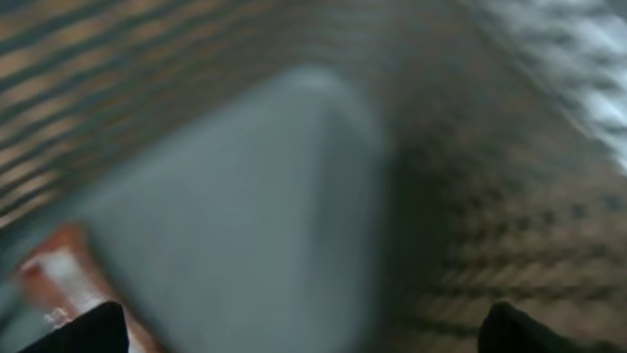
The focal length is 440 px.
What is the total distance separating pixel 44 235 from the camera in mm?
338

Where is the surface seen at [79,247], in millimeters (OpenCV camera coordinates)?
(-184, 56, 344)

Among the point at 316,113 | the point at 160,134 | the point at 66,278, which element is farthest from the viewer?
the point at 316,113

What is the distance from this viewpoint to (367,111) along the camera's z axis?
1.370 ft

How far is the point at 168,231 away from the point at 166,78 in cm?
12.6

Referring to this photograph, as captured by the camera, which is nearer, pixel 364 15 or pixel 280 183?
pixel 364 15

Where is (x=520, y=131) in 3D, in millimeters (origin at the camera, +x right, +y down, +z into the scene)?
(141, -31, 306)

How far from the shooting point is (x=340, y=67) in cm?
40.9

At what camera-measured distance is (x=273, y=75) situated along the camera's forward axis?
42.1cm

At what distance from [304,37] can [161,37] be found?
0.493ft

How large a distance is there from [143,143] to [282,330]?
0.627 feet

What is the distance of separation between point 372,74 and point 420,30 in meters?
0.068

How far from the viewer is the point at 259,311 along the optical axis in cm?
35.8

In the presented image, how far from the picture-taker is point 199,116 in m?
0.391

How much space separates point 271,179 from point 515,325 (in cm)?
32.2

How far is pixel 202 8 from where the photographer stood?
0.918 feet

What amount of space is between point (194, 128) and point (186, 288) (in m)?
0.138

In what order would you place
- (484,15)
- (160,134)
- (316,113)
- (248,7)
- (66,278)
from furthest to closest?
1. (316,113)
2. (160,134)
3. (66,278)
4. (248,7)
5. (484,15)

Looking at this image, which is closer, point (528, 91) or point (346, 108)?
point (528, 91)

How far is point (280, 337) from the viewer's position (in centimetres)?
35.4

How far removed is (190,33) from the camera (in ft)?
0.955

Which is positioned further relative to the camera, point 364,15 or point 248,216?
point 248,216

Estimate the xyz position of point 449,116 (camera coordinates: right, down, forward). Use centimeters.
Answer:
(10.7, -4.7, 35.1)
